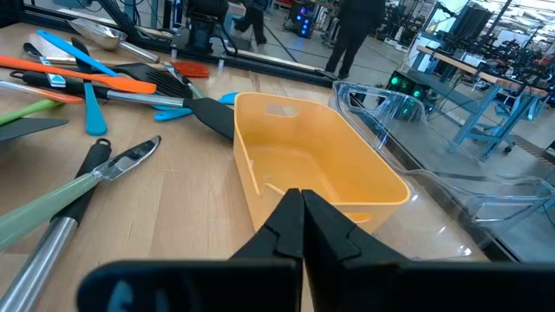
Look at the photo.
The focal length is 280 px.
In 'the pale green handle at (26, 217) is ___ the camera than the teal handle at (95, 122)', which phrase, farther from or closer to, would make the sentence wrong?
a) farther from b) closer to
a
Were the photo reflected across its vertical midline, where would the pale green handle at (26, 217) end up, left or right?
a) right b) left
a
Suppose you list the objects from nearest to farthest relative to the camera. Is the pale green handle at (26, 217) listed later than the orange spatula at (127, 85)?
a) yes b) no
b
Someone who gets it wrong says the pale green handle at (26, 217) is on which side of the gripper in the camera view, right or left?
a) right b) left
a
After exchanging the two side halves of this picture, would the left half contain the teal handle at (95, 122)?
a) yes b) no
b
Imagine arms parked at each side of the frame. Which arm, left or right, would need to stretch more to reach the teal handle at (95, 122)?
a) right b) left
a
